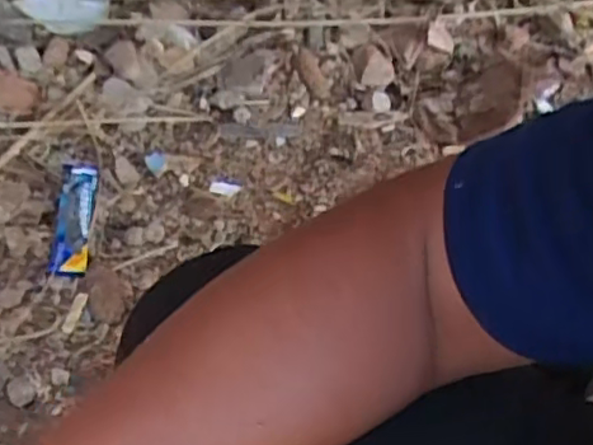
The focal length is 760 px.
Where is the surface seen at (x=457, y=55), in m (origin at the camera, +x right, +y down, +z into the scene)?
(0.265, -0.274, 1.256)

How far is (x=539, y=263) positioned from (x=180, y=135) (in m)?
0.911

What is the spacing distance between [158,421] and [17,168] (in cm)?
84.8

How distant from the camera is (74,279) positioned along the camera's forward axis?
93.8cm

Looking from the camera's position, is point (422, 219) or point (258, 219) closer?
point (422, 219)

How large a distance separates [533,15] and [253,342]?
1.123 m

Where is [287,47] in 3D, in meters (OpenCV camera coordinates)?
(-0.015, -0.288, 1.256)

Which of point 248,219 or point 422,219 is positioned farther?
point 248,219

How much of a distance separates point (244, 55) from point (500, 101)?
419mm

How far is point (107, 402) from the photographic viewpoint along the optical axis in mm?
322

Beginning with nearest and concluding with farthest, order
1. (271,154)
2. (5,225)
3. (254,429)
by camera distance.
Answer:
(254,429) → (5,225) → (271,154)

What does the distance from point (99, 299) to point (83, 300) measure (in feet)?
0.065

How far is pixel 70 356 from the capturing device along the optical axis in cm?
88.0

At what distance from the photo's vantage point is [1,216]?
1.007 m

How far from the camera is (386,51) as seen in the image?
1.261 meters

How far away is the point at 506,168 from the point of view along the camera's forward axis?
0.314 meters

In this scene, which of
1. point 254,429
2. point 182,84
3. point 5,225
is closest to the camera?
point 254,429

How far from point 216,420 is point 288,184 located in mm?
791

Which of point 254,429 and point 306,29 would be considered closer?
point 254,429

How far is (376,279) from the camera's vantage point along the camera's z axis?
32.1 centimetres

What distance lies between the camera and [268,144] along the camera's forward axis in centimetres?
112.8

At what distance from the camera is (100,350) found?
894mm

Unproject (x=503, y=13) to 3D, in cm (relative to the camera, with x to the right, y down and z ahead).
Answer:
(34.7, -35.1, 128.6)
